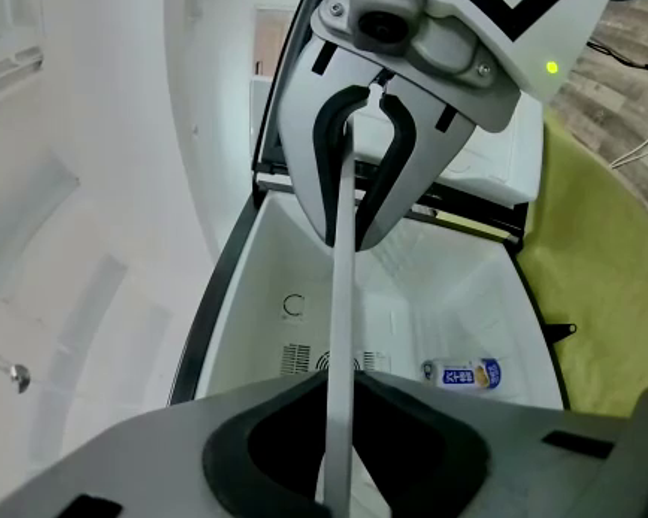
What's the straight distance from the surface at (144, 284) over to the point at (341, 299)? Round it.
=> Approx. 314cm.
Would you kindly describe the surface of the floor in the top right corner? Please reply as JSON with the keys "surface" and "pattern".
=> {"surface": "floor", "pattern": "wood grain"}
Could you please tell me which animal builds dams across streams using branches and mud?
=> The beaver.
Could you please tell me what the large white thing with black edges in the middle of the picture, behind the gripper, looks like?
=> It looks like an open white container with a black rim.
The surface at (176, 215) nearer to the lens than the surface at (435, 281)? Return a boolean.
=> False
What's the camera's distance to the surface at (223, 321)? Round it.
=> Approx. 19cm.
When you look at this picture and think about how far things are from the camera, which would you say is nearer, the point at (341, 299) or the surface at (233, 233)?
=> The point at (341, 299).
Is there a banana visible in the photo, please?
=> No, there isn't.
